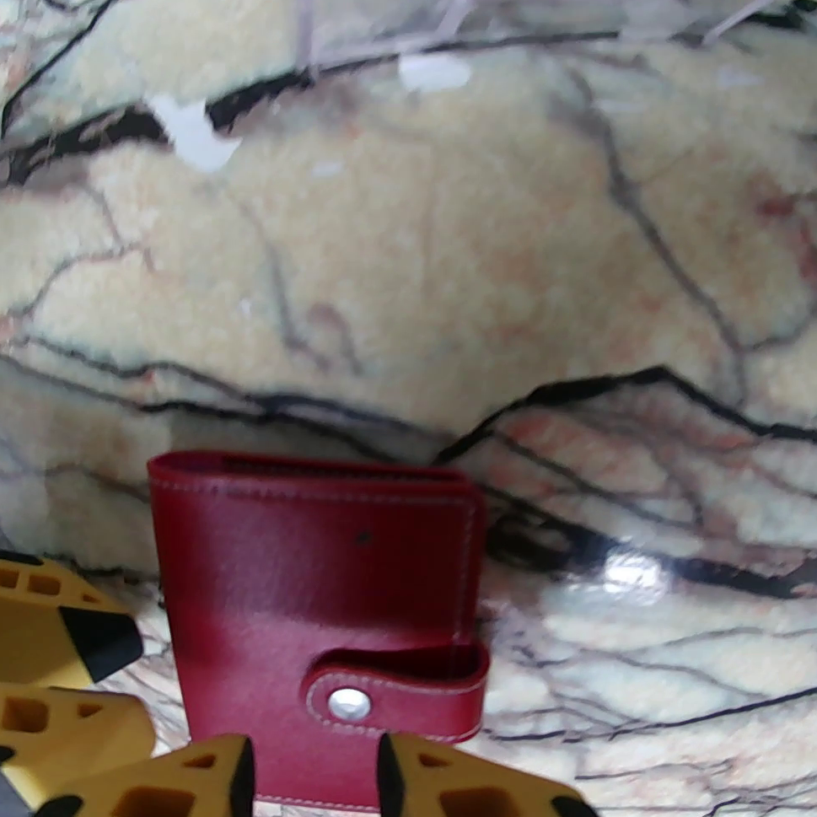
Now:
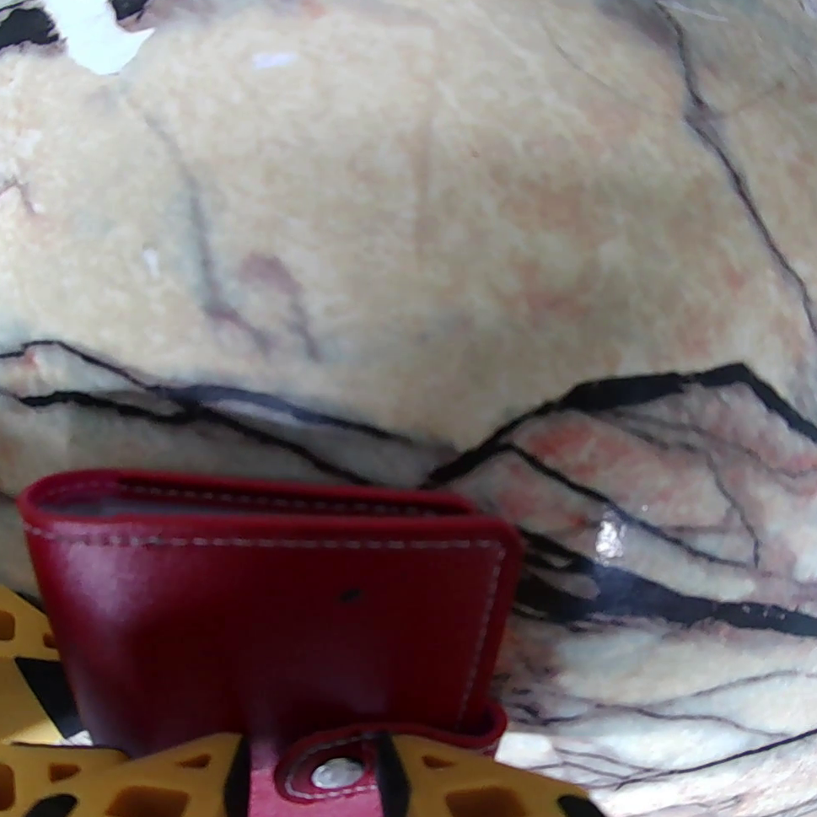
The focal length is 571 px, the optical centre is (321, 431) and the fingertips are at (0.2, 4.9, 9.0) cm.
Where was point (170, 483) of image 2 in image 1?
[256, 462]
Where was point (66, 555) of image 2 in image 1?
[181, 505]
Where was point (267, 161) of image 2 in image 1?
[325, 240]
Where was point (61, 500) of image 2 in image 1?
[182, 467]
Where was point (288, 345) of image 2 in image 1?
[340, 365]
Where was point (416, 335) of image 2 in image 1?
[425, 357]
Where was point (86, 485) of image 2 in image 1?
[200, 460]
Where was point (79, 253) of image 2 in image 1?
[191, 301]
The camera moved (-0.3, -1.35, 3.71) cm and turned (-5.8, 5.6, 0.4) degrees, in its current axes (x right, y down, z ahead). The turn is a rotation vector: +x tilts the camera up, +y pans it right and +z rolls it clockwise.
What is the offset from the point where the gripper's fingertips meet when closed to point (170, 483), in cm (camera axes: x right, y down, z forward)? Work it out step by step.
Match in image 1: (256, 462)
Lens distortion: small
Without the rotation = (256, 462) rotated by (5.8, -5.6, -0.4) degrees = (199, 405)
Shift in y = 405 - 483 = -78 px
Pixels from centre = 405 - 431 = -26 px
Depth = (focal length * move down - pixels from centre * move ahead) / shift = (571 * (-1.35) - (-26) * 3.71) / (-78) = (-770.85 - (-96.46)) / (-78) = -674.39 / (-78) = 8.6 cm
Right of the camera = (x - centre x) * depth / focal length = (170 - 321) * 8.6 / 571 = -2.3 cm
Down from the camera = (y - centre y) * depth / focal length = (483 - 431) * 8.6 / 571 = 0.8 cm
From the fingertips = (right, down, depth) - fingertips = (-2.3, 0.8, 8.6) - (0.2, 4.9, 9.0) = (-2.5, -4.1, -0.4) cm
Is that point where the fingertips would close? no
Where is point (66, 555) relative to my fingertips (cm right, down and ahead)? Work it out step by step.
Match in image 1: (181, 505)
Lens distortion: small
Without the rotation = (181, 505) rotated by (5.8, -5.6, -0.4) degrees = (122, 449)
Shift in y = 449 - 555 = -106 px
Pixels from centre = 449 - 431 = 18 px
Depth = (focal length * move down - pixels from centre * move ahead) / shift = (571 * (-1.35) - 18 * 3.71) / (-106) = (-770.85 - 66.78) / (-106) = -837.63 / (-106) = 7.9 cm
Right of the camera: about -3.9 cm
Down from the camera: about 1.9 cm
From the fingertips = (right, down, depth) - fingertips = (-3.9, 1.9, 7.9) - (0.2, 4.9, 9.0) = (-4.1, -3.0, -1.1) cm
Is that point where the fingertips would close? no
